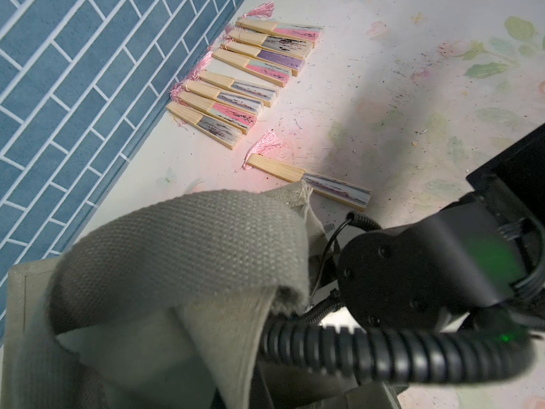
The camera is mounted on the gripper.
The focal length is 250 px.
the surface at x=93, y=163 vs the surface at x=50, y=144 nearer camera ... the surface at x=50, y=144
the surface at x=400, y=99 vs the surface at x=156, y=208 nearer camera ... the surface at x=156, y=208
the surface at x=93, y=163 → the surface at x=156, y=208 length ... 54 cm
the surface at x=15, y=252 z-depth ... 41 cm
